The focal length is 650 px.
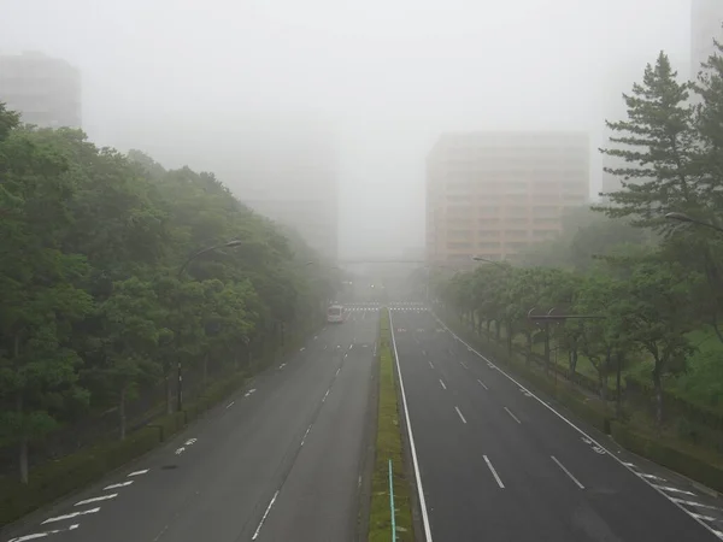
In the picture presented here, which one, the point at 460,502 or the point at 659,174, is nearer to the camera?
the point at 460,502

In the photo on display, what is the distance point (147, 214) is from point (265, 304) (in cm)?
2200

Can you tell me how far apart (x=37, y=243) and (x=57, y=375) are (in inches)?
172

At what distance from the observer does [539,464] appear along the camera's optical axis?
2348 centimetres

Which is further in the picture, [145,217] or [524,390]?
[524,390]

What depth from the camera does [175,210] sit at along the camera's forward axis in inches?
1836

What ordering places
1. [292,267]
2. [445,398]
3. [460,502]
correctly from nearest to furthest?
[460,502]
[445,398]
[292,267]

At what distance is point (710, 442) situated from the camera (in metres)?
25.2

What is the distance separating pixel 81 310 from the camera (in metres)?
21.5

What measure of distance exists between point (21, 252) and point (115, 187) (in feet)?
35.8

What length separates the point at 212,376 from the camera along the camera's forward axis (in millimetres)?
44250

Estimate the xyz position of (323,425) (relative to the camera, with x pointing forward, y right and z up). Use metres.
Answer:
(30.58, -1.78, -7.28)

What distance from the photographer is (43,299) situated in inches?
786

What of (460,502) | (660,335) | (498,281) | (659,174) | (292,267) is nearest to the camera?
(460,502)

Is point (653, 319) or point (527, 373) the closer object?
point (653, 319)

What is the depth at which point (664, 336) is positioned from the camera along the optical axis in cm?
2592

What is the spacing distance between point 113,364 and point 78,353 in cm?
154

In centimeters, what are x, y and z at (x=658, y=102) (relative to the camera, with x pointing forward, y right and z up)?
(3084, 1408, 797)

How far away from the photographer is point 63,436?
2509 centimetres

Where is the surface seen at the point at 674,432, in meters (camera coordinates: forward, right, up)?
(28.38, 13.64, -7.07)

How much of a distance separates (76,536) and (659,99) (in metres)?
30.3

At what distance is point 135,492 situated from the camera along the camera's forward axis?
2095 centimetres

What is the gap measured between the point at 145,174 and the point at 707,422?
41154 mm
